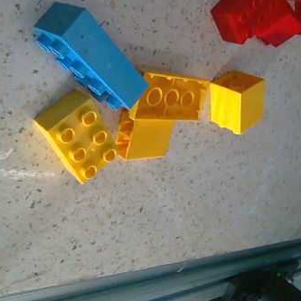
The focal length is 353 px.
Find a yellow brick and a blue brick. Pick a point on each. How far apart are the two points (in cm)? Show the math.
Yellow brick: pixel (78, 135), depth ≈ 20.4 cm
Blue brick: pixel (90, 56), depth ≈ 17.7 cm
Gap across the image ≈ 4.3 cm
Depth gap = 20.4 - 17.7 = 2.7 cm
Straight-line distance = √(gap across the image² + depth gap²) = √(4.3² + 2.7²) = 5.1 cm
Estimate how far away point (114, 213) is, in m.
0.276
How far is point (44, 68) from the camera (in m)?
0.198
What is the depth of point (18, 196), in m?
0.216
